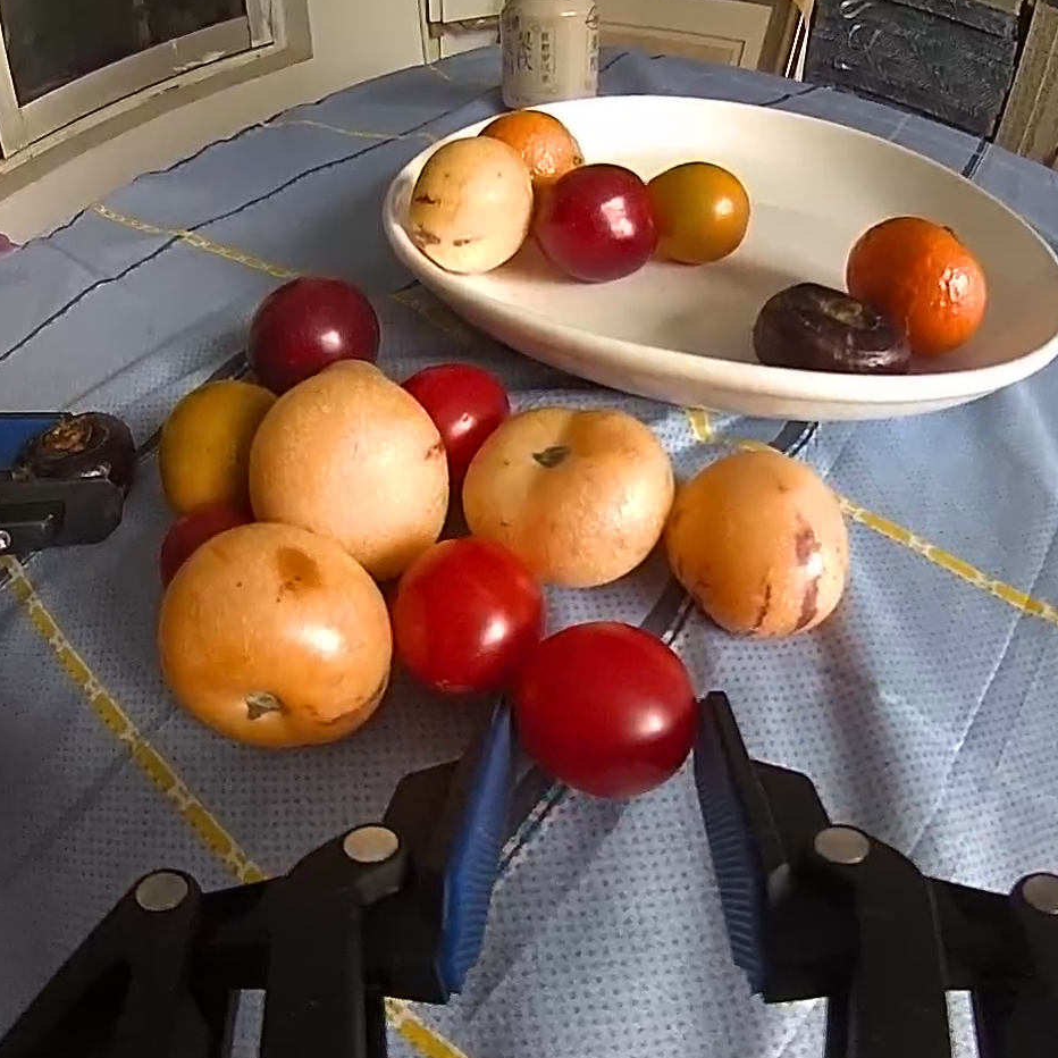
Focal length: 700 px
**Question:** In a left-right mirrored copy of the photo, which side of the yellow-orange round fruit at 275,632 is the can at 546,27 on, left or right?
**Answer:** Left

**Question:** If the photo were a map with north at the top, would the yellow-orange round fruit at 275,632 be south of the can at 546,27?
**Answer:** Yes

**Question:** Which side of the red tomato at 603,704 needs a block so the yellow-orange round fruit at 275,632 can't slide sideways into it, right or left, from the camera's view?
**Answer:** Left

